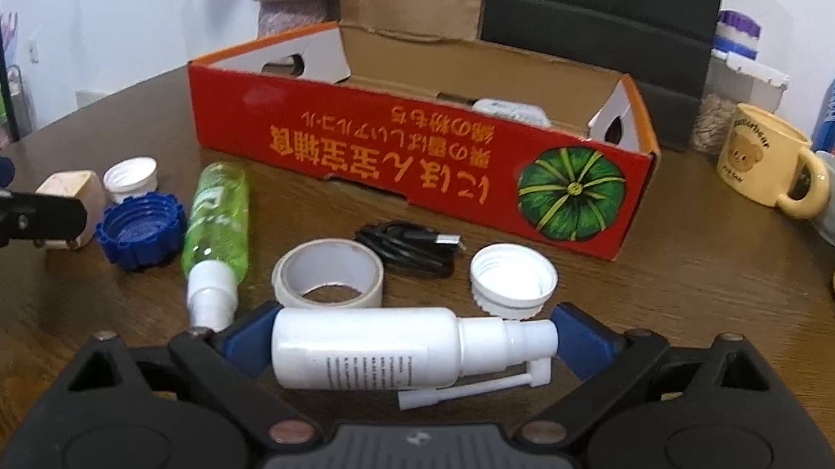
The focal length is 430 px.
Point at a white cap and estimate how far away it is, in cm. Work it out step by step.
Pixel: (514, 279)
Opposite edges: (469, 271), (553, 292)
Size in pixels = √((553 - 469)² + (292 - 271)²) = 87 px
Actual size ≈ 4.1 cm
Distance = focal length · actual size / size in pixels = 430 · 4.1 / 87 = 20.3 cm
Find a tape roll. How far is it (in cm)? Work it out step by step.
Pixel: (329, 270)
Opposite edges: (272, 275), (384, 273)
Size in pixels = √((384 - 272)² + (275 - 273)²) = 112 px
Actual size ≈ 4.8 cm
Distance = focal length · actual size / size in pixels = 430 · 4.8 / 112 = 18.4 cm
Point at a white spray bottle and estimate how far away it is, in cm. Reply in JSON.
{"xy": [366, 348], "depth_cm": 11.4}
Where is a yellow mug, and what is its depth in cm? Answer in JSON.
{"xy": [768, 160], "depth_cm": 31.3}
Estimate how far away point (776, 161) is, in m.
0.31
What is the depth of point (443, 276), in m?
0.22
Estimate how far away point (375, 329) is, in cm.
11.7
